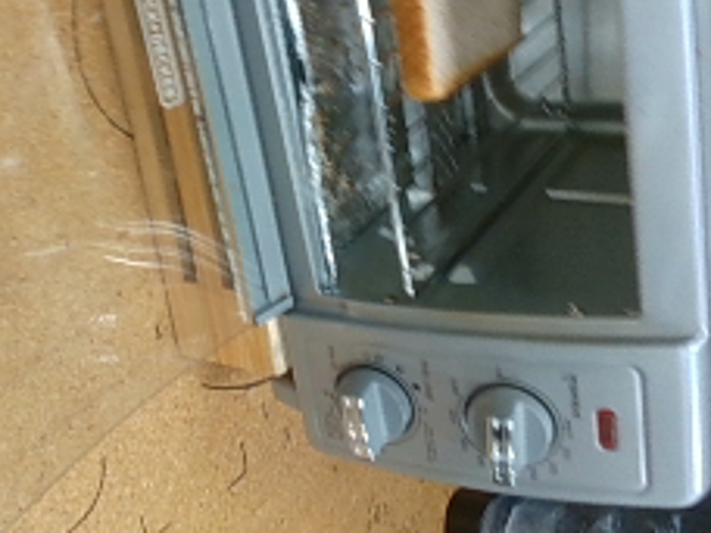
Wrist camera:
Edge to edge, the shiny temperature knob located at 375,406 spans 0.036 meters.
